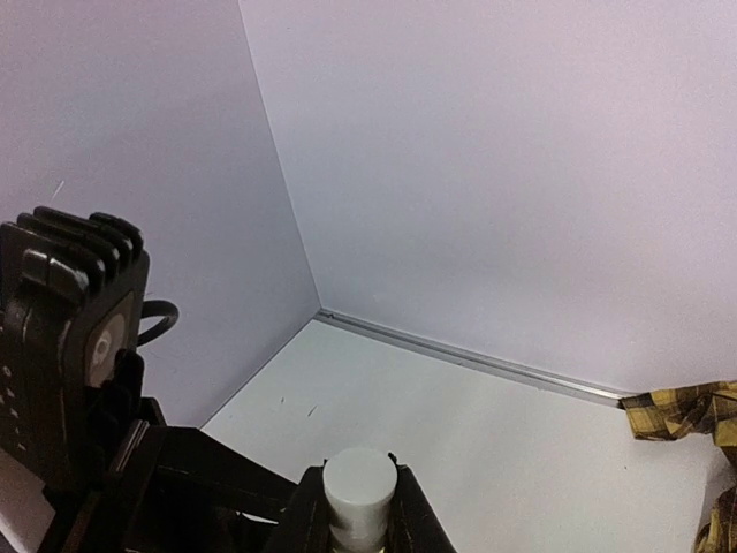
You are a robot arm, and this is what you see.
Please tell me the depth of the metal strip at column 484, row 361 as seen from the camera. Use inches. 25.9 in.
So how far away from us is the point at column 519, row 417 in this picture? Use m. Approximately 0.538 m.
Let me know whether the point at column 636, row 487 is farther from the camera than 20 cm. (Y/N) Y
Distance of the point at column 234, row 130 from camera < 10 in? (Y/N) N
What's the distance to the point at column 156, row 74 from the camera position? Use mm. Its depth is about 469 mm.
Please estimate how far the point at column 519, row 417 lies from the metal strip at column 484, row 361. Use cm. The distance is about 13.8 cm.
